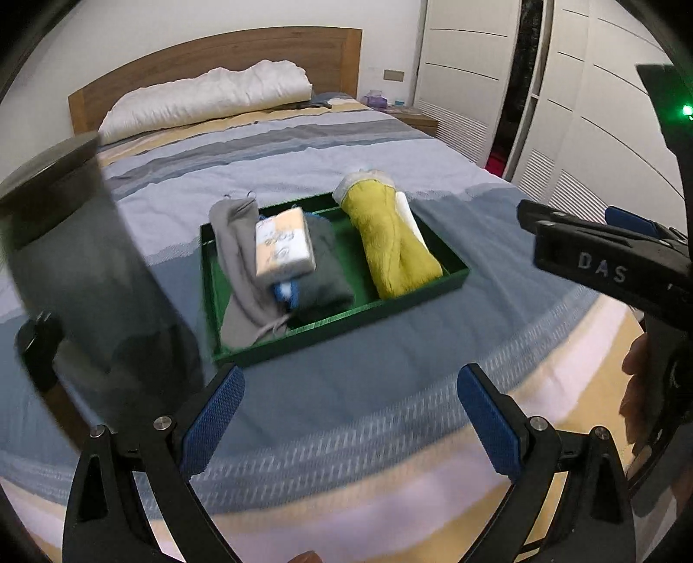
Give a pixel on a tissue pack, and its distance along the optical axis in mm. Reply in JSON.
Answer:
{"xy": [284, 249], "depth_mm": 237}

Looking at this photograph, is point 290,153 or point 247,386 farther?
point 290,153

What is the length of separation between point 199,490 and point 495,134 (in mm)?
1723

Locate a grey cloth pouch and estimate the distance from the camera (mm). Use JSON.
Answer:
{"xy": [234, 256], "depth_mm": 280}

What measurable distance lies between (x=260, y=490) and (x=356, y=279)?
0.789 feet

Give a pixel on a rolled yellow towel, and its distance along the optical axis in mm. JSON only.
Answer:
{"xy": [392, 243], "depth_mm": 291}

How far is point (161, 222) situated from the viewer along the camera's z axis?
1.214 ft

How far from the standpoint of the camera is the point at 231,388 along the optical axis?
0.310 feet

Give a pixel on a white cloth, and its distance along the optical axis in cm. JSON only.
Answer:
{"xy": [409, 219], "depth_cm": 32.6}

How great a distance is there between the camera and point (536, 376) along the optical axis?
0.24 metres

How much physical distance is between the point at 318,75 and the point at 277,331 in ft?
5.16

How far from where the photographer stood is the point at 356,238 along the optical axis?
14.16 inches

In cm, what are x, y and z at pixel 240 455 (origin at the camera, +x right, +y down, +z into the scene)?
(-8.7, 13.3, 17.6)

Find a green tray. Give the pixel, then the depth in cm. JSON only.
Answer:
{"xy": [407, 303], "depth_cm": 27.6}

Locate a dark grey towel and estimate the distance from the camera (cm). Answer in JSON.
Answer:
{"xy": [323, 264], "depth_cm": 25.3}

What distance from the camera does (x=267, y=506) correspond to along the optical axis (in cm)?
15.1

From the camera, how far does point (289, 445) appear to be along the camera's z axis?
187 millimetres

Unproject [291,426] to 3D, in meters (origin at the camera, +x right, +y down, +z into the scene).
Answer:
(-0.046, 0.111, 0.198)

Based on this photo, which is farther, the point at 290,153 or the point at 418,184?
the point at 290,153

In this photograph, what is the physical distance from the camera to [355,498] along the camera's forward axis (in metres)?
0.16

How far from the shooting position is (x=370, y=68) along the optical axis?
124.3 cm

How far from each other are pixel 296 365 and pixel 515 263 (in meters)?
0.35

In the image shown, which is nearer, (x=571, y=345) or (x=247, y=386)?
(x=247, y=386)
